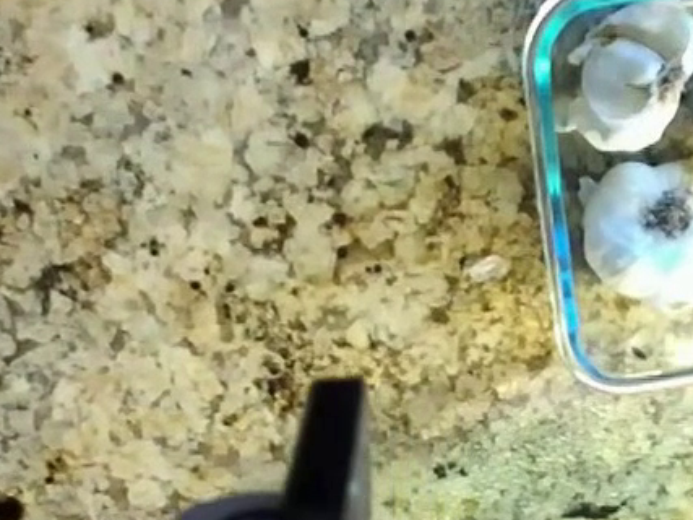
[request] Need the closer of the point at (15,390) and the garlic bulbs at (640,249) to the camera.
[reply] garlic bulbs at (640,249)
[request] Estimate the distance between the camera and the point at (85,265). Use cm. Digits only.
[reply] 52.2
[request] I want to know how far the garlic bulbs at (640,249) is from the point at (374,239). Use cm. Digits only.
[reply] 11.6
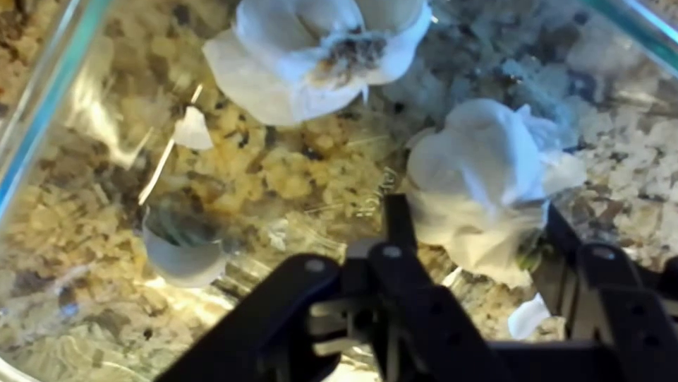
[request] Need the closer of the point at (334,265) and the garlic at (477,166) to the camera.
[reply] point at (334,265)
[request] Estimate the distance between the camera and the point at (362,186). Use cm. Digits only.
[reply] 18.4
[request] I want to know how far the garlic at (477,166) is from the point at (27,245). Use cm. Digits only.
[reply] 16.1
